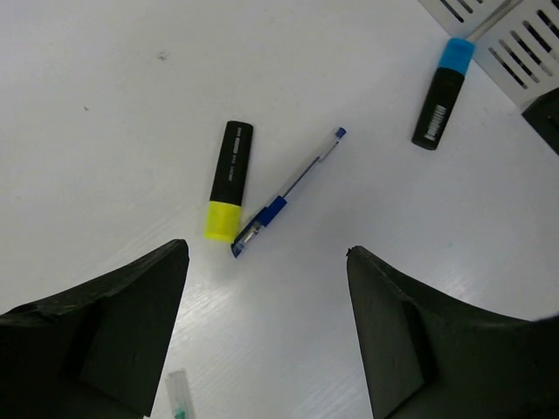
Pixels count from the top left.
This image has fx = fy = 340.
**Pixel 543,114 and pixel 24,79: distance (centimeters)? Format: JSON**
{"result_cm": 47}

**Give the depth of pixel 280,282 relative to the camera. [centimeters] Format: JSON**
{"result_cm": 30}

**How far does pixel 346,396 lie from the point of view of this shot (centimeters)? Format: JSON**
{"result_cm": 30}

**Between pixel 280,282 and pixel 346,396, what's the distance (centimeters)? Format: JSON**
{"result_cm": 12}

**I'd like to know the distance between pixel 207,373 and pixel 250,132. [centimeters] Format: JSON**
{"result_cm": 21}

